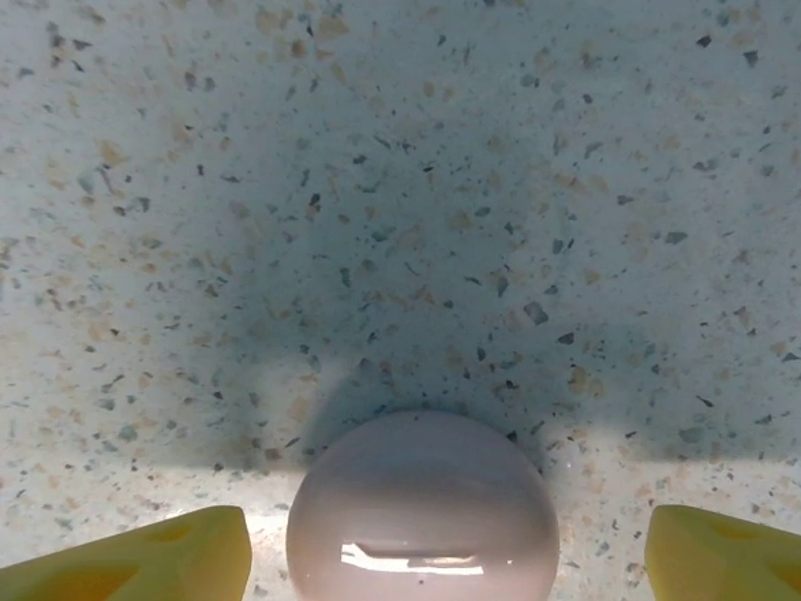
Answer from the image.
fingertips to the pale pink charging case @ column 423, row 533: 6 mm.
